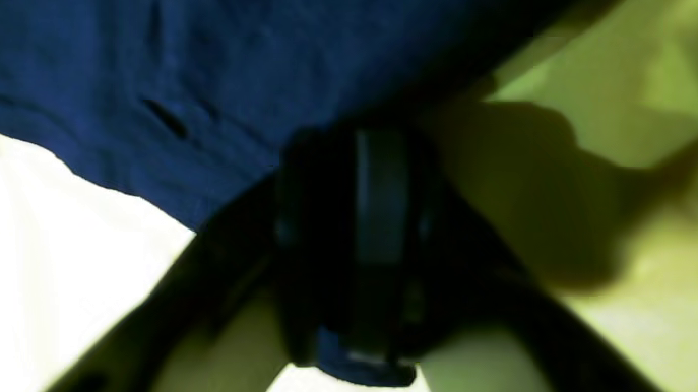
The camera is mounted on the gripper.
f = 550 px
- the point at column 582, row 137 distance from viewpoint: 4.9in
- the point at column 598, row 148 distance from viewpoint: 4.9in
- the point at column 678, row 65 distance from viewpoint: 4.4in
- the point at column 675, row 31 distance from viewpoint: 4.3in
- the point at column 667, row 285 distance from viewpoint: 5.0in
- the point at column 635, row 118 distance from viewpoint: 4.7in
